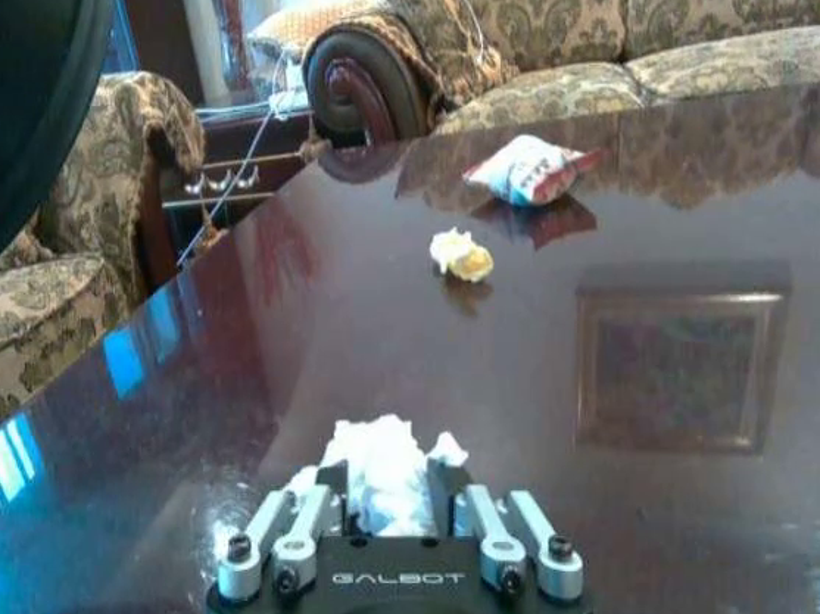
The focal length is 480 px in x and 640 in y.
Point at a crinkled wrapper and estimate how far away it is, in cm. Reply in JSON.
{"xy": [529, 167], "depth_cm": 46.9}
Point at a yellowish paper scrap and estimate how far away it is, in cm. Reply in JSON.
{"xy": [461, 255], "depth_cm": 37.0}
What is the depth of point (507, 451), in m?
0.218
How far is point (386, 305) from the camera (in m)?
0.357
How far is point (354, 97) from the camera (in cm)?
126.3
